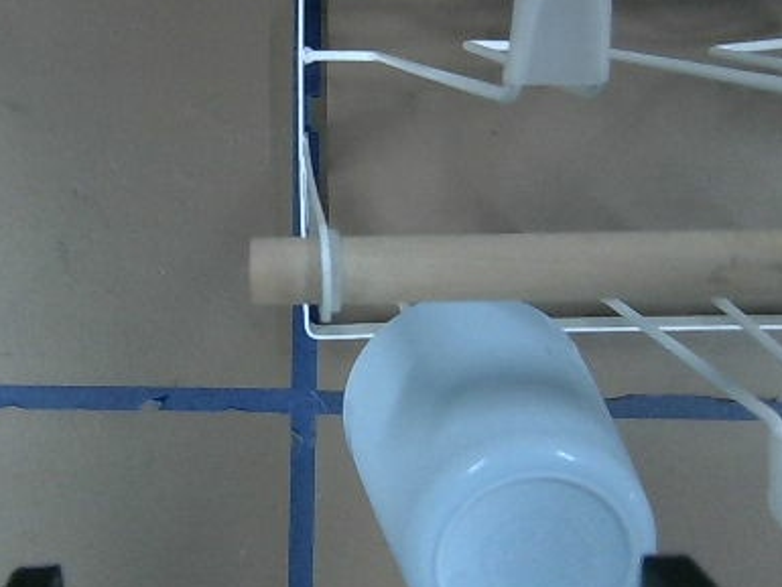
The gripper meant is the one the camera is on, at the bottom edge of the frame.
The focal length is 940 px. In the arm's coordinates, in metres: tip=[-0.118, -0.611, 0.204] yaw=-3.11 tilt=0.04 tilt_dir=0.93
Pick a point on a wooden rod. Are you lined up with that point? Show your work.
Wooden rod: at (579, 265)
Where the gripper would land: (320, 319)
Error right in the picture ≈ 0.048 m
Error up in the picture ≈ 0.048 m
Picture right, in the arm's axes = (cos(yaw), sin(yaw)) = (cos(-3.11), sin(-3.11)) = (-1.000, -0.032)
Picture up, in the arm's axes = (-sin(yaw), cos(yaw)) = (0.032, -1.000)
Move = error right × picture right + error up × picture up = 0.048 × (-1.000, -0.032) + 0.048 × (0.032, -1.000) = (-0.046, -0.050) m
New position = tip + move = (-0.118, -0.611) + (-0.046, -0.050) = (-0.164, -0.661) m
Length of the move = √((-0.046)² + (-0.050)²) = 0.068 m
Lined up (within 0.02 m)? 0.068 ≥ 0.02, so no
